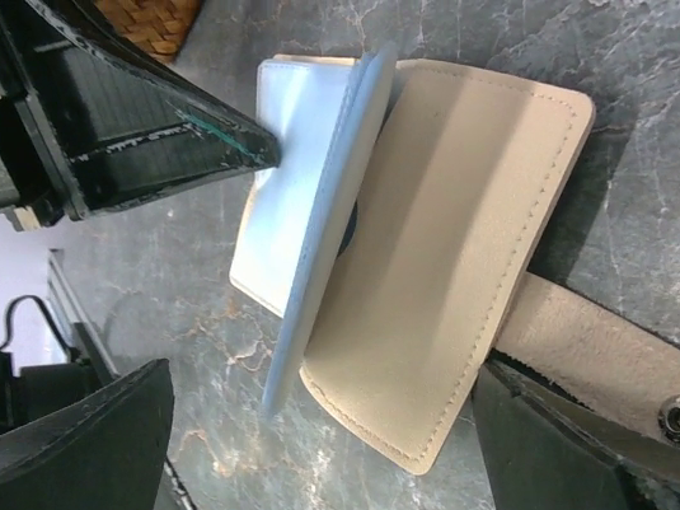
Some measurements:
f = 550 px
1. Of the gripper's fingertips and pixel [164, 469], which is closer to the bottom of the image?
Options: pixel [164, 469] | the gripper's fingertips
pixel [164, 469]
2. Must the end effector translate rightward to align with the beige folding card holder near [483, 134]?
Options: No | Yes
Yes
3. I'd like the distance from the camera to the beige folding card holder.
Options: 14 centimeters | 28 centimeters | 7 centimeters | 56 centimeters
14 centimeters
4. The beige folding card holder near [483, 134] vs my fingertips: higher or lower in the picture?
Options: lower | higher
higher
